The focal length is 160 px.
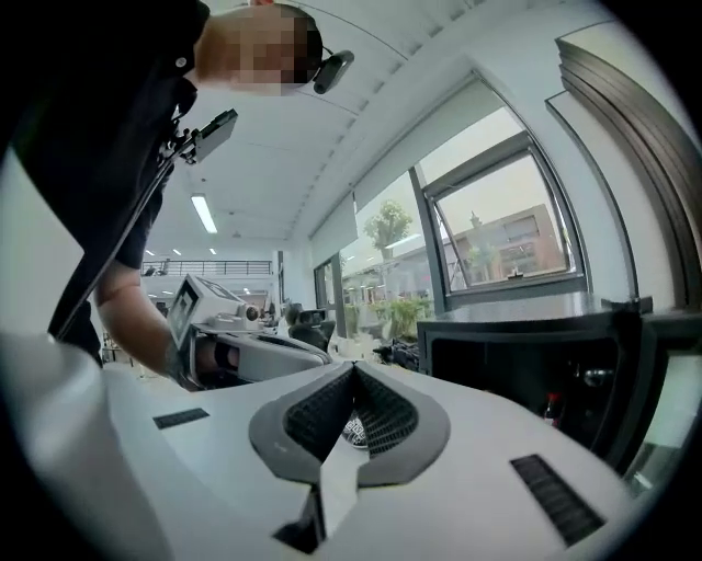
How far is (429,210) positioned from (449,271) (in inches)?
19.10

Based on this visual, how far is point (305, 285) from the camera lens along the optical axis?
3193mm

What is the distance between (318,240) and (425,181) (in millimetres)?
2154

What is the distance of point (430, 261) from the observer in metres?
1.14

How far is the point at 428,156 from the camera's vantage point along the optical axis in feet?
3.71

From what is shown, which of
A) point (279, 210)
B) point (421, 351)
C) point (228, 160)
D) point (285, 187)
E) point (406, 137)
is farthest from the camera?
point (279, 210)

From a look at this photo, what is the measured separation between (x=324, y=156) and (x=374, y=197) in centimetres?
92.0

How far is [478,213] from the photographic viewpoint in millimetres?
957

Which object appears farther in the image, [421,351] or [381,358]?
[381,358]

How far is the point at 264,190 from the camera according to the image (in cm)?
219.7

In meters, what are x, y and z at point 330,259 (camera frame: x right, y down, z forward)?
(-0.362, -0.325, 2.621)

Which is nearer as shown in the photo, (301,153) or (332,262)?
(301,153)

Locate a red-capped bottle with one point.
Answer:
(553, 408)

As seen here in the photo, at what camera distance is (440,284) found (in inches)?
42.47

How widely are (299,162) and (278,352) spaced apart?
7.925 feet

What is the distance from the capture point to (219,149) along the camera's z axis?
1319 millimetres

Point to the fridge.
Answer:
(525, 363)

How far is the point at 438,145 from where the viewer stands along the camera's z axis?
0.97m

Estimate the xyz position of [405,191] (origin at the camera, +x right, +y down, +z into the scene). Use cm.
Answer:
(47.7, -81.2, 138.0)
